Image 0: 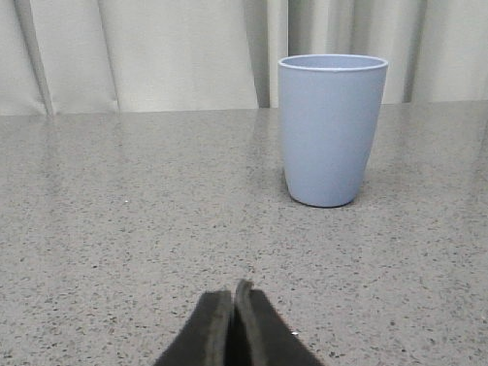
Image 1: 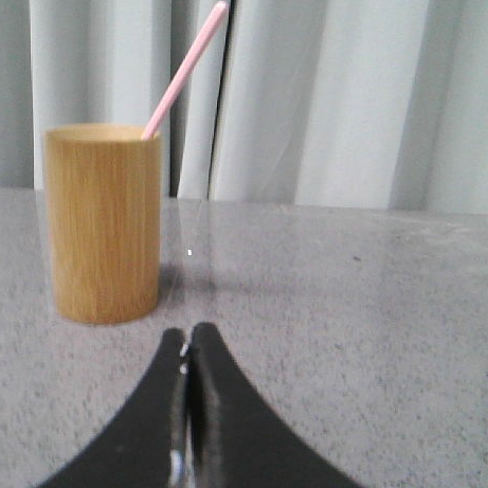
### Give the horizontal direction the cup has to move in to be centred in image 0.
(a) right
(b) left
(b) left

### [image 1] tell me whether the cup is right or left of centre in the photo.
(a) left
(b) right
(a) left

